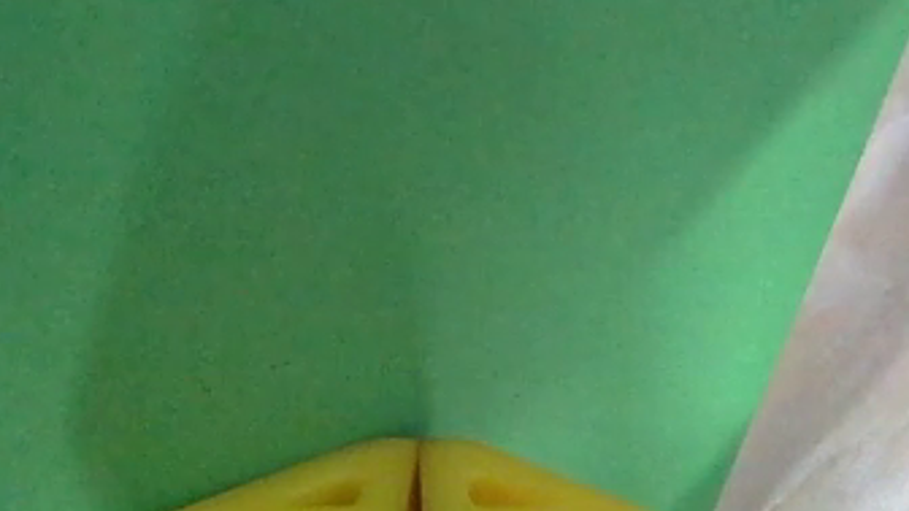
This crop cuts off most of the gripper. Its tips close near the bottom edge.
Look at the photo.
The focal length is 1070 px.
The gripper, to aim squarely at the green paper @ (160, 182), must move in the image up.
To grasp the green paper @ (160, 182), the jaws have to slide left.
